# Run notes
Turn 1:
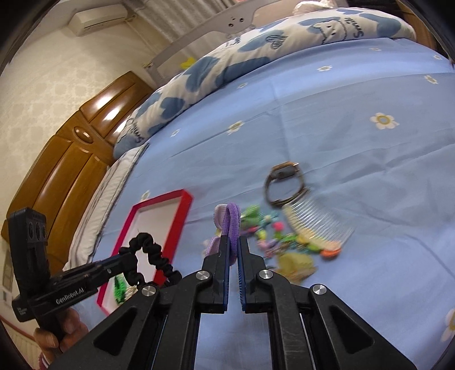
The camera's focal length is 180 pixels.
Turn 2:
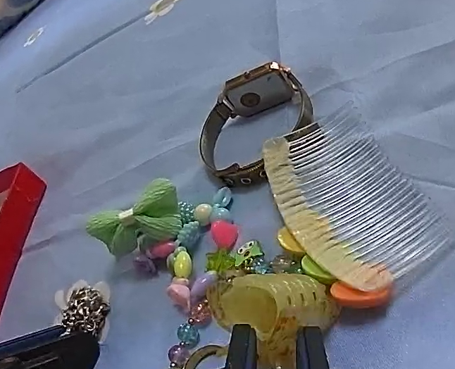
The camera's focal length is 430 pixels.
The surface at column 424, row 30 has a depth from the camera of 8 in.
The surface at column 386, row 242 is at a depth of 6 in.
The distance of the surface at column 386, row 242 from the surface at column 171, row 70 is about 8 in.
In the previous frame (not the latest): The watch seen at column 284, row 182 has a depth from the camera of 9 in.
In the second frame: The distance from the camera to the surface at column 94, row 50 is 16 in.
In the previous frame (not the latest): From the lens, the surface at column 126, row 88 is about 45 in away.
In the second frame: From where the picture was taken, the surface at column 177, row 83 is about 11 in away.
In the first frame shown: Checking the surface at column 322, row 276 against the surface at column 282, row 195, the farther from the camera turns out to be the surface at column 282, row 195.
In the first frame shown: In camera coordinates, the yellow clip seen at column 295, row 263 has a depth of 5 in.
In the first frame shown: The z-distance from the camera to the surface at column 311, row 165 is 9 in.
